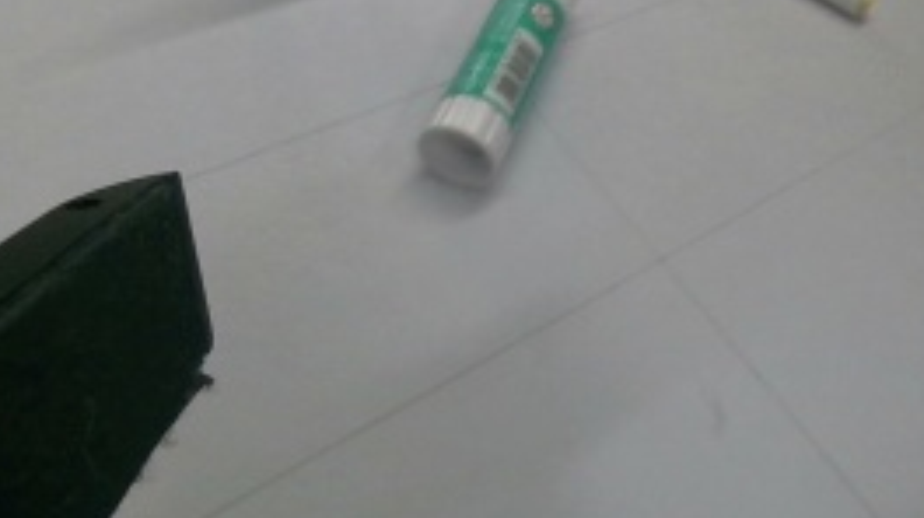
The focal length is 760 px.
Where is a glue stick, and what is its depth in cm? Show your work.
Pixel: (498, 64)
Endpoints: (470, 48), (536, 81)
Span in pixels = sqrt((536 - 470)**2 + (81 - 48)**2) = 74 px
Physical span ~ 2.3 cm
Depth = focal length * physical span / span in pixels = 760 * 2.3 / 74 = 23.6 cm
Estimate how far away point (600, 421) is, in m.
0.204
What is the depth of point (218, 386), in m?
0.192
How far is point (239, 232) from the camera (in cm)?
21.5
